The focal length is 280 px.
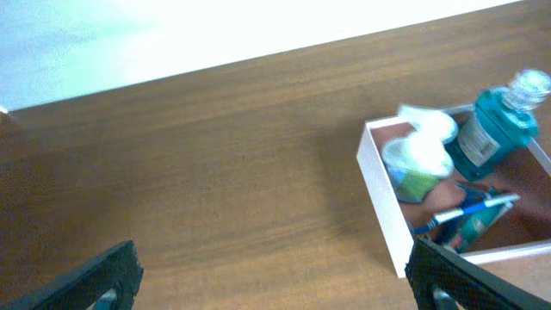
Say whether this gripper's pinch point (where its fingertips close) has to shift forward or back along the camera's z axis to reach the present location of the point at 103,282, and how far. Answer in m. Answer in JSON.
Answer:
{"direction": "back", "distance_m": 0.019}

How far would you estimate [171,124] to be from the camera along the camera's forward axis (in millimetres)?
547

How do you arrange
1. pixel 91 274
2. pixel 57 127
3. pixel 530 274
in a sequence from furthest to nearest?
pixel 57 127 > pixel 530 274 > pixel 91 274

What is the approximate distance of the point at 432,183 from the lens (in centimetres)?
34.6

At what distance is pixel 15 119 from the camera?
1.978 feet

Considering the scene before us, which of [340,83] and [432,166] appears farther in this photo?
[340,83]

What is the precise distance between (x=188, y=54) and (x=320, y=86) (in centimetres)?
28.6

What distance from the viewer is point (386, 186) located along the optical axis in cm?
35.6

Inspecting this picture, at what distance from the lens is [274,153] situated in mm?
486

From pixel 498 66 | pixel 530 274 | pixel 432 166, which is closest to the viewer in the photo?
pixel 432 166

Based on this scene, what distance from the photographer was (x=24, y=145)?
560mm

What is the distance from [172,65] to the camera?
600 mm

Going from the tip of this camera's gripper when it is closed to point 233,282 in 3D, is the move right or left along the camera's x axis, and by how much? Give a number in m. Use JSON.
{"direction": "left", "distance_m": 0.057}

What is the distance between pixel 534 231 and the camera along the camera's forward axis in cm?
36.6

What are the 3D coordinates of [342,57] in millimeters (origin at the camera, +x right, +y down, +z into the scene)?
(141, -209, 592)

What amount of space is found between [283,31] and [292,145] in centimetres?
25.9

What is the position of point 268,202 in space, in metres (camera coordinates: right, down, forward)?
(-0.012, 0.074, 0.440)

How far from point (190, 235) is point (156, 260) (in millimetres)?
60

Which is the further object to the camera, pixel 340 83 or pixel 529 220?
pixel 340 83

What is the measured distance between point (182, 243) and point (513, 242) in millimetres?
463

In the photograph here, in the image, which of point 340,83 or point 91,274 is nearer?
point 91,274

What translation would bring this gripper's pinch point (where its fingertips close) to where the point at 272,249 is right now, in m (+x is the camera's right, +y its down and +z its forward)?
(-0.004, 0.101, 0.307)

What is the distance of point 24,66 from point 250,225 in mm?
548

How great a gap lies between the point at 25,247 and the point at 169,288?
0.261 metres

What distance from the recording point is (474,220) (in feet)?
1.225

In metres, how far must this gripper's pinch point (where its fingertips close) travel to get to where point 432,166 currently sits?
0.292

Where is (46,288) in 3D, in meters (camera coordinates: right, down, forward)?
(-0.053, 0.030, 0.064)
